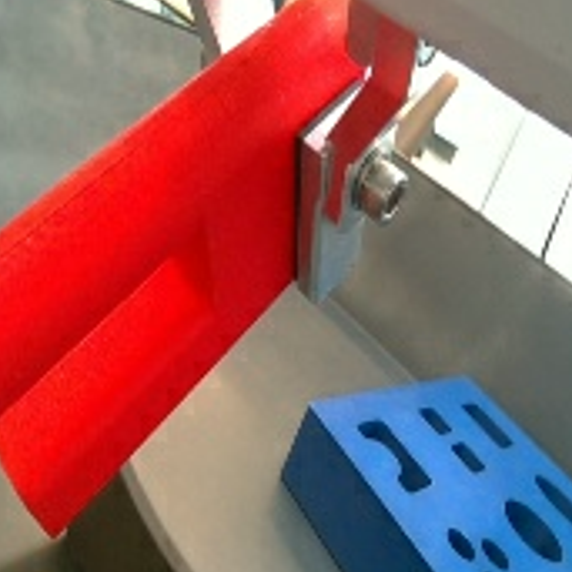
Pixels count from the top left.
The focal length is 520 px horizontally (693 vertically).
How far is point [436, 259] from point [35, 28] (inches)? Number only. Answer: 16.7
does the camera sit more than 2 inches from point [142, 396] Answer: yes
What is the depth value of point [436, 259] (inches)? Number only. Answer: 23.0
